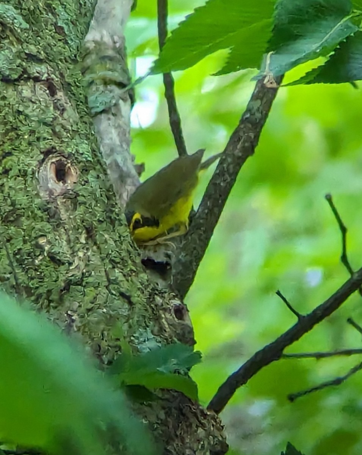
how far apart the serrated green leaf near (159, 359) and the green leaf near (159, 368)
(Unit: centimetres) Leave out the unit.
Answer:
0.7
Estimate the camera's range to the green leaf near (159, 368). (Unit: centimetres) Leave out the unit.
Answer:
65.5
